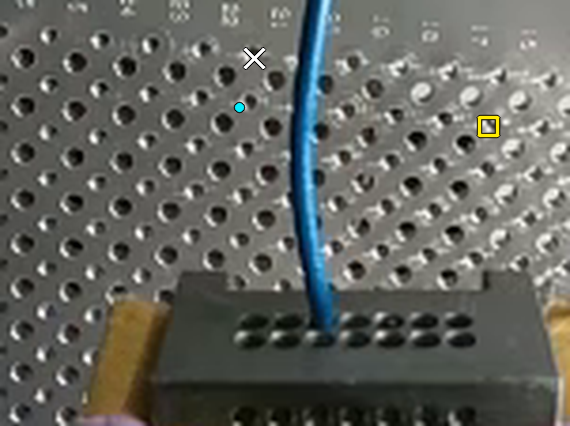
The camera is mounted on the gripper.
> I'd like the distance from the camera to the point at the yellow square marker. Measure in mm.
around 461mm
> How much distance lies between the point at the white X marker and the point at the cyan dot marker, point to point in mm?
around 21mm
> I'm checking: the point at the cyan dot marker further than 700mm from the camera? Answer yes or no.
no
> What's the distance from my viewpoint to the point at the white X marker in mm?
around 455mm
